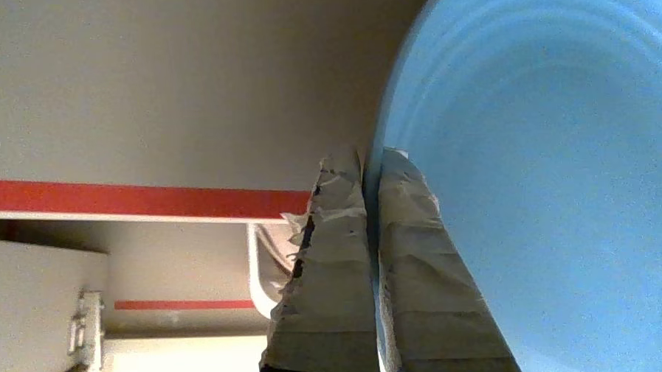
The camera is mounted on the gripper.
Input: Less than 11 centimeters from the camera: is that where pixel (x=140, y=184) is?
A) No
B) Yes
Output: A
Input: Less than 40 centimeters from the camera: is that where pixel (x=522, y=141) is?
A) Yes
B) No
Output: A
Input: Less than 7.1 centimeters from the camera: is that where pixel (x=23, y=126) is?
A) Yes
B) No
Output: B
